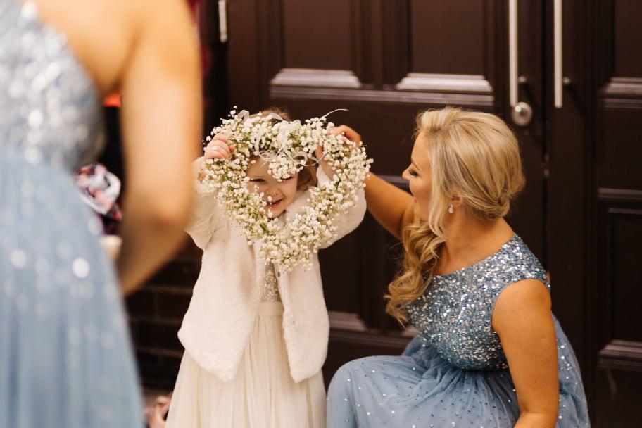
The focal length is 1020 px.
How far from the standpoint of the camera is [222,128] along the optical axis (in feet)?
8.23

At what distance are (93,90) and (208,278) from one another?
1.41 m

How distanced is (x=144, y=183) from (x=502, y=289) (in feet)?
4.66

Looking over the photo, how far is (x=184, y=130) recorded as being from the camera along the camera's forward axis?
47.8 inches

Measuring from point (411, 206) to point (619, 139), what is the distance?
835mm

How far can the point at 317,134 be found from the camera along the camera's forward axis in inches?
97.5

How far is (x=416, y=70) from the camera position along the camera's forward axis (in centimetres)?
347

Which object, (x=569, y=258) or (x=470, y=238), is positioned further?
(x=569, y=258)

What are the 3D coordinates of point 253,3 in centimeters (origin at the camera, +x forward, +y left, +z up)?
(366, 24, 76)

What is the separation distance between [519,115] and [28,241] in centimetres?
243

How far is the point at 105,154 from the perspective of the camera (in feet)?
11.1

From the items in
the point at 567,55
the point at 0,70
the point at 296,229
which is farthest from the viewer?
the point at 567,55

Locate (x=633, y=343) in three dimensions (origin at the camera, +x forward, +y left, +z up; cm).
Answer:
(338, -104, -43)

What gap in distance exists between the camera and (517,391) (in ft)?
7.94

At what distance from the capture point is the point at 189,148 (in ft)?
4.00

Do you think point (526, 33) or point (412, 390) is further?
point (526, 33)

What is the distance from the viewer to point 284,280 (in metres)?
2.56

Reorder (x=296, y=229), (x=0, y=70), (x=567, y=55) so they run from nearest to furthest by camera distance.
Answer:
(x=0, y=70) → (x=296, y=229) → (x=567, y=55)

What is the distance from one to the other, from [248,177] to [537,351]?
2.60ft

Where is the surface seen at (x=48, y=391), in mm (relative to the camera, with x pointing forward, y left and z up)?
(1158, 310, -201)

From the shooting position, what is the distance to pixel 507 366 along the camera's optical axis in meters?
2.64

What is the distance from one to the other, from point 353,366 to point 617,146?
1196 mm
